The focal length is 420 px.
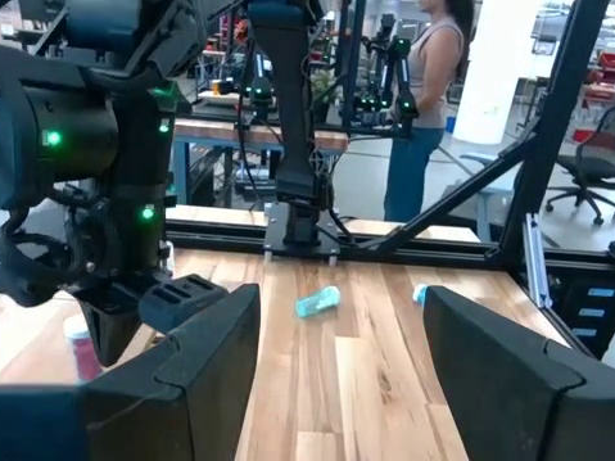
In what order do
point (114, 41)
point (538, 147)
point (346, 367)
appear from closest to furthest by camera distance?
point (114, 41) < point (346, 367) < point (538, 147)

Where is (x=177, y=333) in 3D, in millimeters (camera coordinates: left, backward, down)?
(24, -76, 19)

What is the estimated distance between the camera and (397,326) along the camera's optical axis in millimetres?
548

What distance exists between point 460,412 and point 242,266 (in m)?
0.587

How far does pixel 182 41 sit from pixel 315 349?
0.366 m

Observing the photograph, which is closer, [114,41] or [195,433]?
[195,433]

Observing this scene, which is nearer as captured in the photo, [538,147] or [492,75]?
[538,147]

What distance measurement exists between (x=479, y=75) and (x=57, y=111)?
465.3 centimetres

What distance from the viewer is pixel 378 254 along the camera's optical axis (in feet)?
2.308

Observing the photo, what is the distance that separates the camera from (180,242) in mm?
697

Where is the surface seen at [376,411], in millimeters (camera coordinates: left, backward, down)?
(-70, -417, 183)

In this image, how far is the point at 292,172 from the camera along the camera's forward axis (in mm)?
624

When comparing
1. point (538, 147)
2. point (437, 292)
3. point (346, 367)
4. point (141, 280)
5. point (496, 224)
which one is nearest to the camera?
point (437, 292)

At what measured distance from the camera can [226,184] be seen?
8.828 ft

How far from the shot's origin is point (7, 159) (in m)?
0.184

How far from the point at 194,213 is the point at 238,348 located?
0.776m

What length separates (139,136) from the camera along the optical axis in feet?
0.759

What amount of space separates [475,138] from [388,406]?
455.1cm

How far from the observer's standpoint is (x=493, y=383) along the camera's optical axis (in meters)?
0.075

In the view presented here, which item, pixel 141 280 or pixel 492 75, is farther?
pixel 492 75

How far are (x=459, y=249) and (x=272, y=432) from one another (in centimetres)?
49.0

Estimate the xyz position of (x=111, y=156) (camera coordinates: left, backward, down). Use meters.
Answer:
(0.104, -0.222, -0.040)

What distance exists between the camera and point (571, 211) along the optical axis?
343.2 cm
